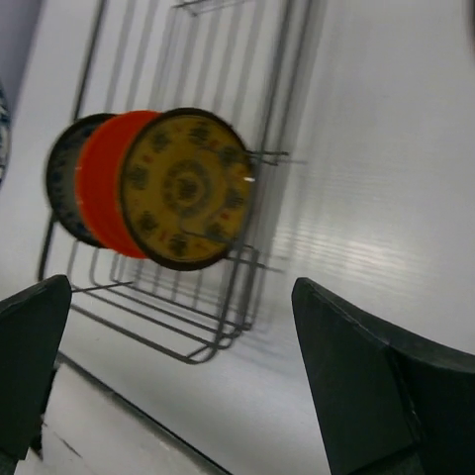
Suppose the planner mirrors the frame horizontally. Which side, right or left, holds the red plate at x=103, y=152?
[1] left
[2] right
2
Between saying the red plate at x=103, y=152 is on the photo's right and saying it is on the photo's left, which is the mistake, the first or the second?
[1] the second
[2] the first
2
